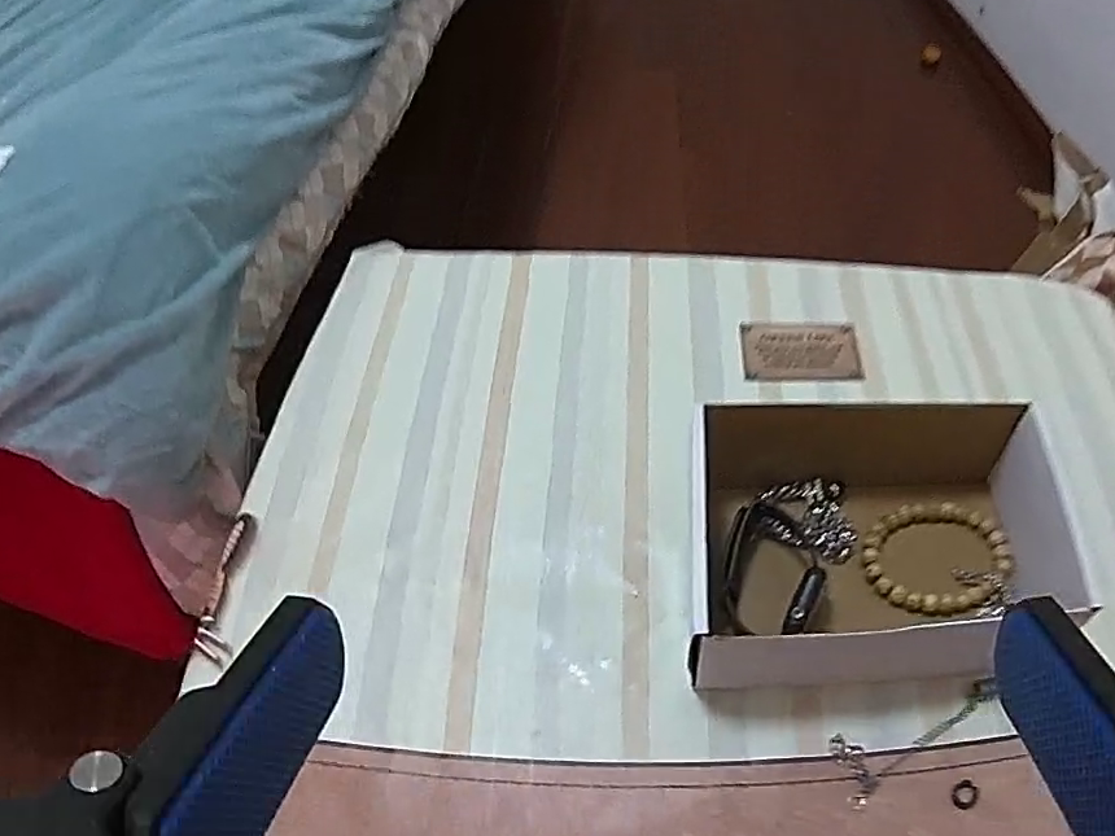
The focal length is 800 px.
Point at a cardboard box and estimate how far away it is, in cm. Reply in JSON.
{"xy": [985, 459], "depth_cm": 41.9}
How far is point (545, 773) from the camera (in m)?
0.330
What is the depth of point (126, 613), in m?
0.552
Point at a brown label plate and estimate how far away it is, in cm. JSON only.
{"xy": [777, 348], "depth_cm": 50.7}
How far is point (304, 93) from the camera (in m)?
0.577
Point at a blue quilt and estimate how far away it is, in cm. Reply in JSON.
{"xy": [157, 13], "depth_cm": 62.1}
